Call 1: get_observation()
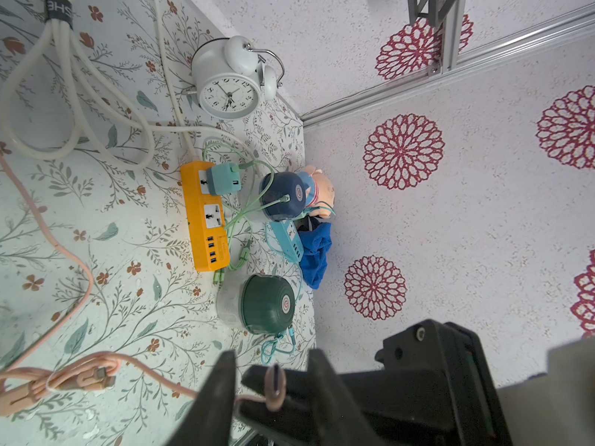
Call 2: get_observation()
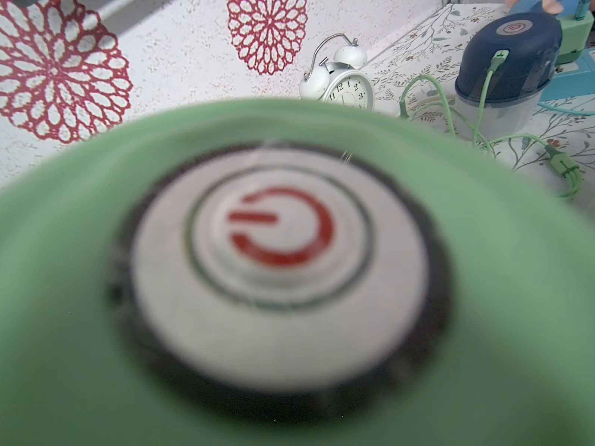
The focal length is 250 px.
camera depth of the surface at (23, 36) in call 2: 30.6 centimetres
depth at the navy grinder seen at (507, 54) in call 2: 28.1 centimetres
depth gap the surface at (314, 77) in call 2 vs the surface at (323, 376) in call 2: 27.5 centimetres
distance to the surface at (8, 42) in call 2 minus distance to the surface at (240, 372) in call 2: 23.3 centimetres
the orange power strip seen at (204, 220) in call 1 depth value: 35.5 centimetres
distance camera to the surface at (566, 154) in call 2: 30.2 centimetres
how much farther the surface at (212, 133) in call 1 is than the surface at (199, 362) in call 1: 7.1 centimetres
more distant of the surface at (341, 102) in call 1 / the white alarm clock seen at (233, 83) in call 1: the surface at (341, 102) in call 1
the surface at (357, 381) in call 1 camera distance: 11.4 centimetres
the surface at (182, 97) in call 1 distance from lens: 37.4 centimetres
